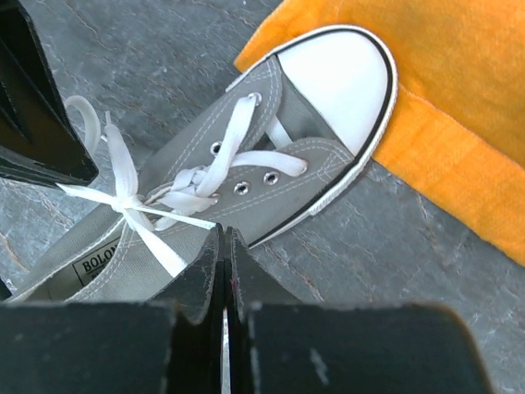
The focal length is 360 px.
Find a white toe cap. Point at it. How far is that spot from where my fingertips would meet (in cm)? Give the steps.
Where the fingertips would meet: pixel (226, 236), depth ≈ 14.9 cm
White toe cap: pixel (336, 68), depth ≈ 19.0 cm
Ahead = object depth − fingertip depth = 19.0 − 14.9 = 4.1 cm
Right of the fingertips ≈ 5.8 cm
Down from the fingertips ≈ -8.2 cm
Straight-line distance = √(ahead² + right² + down²) = √(4.1² + 5.8² + (-8.2)²) = 10.8 cm
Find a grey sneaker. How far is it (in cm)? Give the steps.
Position in the image: (295, 129)
Edges: (57, 241), (396, 77)
Span in the image = √((396 − 57)² + (241 − 77)²) = 377 px
Real span ≈ 20.4 cm
Depth = focal length × real span / span in the image = 360 × 20.4 / 377 = 19.5 cm
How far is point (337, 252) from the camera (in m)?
0.23
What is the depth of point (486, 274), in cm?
21.8
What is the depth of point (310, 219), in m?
0.23
